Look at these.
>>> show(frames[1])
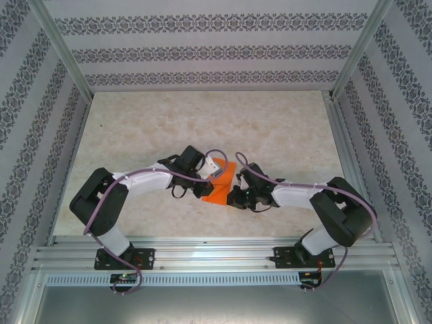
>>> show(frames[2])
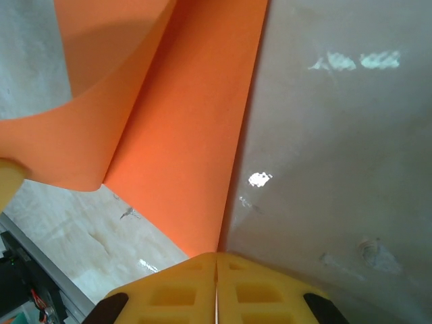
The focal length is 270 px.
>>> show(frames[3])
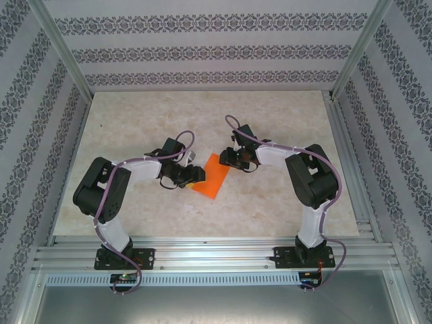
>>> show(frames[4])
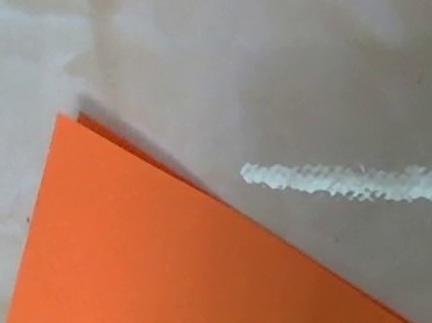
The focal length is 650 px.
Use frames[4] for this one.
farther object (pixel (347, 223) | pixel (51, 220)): Pixel (51, 220)
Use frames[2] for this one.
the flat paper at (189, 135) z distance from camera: 0.086 m
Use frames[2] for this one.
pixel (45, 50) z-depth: 0.133 m
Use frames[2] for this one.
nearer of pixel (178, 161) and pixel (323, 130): Pixel (323, 130)
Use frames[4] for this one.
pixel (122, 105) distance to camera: 0.117 m
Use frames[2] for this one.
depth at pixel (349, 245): 0.063 m
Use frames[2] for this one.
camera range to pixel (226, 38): 0.066 m
